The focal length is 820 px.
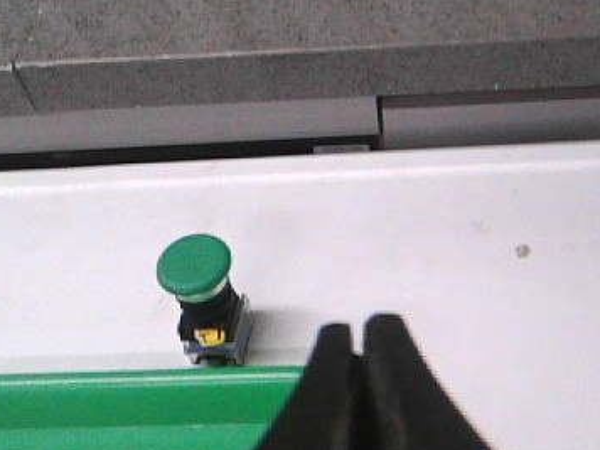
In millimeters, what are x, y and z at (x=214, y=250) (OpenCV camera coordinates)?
(-43, 13, 428)

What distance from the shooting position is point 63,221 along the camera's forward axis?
56.7 cm

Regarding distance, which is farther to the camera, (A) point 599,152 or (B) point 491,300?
(A) point 599,152

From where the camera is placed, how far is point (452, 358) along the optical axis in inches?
17.80

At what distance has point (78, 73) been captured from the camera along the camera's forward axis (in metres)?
0.520

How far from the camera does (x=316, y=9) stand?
0.520 metres

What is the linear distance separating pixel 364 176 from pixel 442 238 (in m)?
0.075

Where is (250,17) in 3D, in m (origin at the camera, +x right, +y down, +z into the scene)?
(-0.032, -0.132, 0.522)

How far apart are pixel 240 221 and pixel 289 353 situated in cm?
10.8

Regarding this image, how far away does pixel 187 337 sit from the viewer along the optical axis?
0.454m

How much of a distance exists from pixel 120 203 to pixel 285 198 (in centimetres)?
11.3

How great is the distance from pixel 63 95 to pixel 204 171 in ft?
0.344

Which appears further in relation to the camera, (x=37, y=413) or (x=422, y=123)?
(x=422, y=123)

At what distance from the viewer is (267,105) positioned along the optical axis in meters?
0.552

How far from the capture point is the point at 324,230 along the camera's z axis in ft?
1.725

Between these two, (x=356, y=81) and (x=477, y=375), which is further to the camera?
(x=356, y=81)

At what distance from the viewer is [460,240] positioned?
0.504 m

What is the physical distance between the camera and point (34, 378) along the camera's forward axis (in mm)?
453

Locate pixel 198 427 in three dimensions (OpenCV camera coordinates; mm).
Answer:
(-53, 105, 450)

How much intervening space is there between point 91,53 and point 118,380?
0.671 ft

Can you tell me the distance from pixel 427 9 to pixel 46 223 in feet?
0.944

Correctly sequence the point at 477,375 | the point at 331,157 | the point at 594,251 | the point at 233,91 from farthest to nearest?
1. the point at 331,157
2. the point at 233,91
3. the point at 594,251
4. the point at 477,375

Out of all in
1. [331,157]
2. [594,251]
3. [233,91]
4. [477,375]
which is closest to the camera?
[477,375]
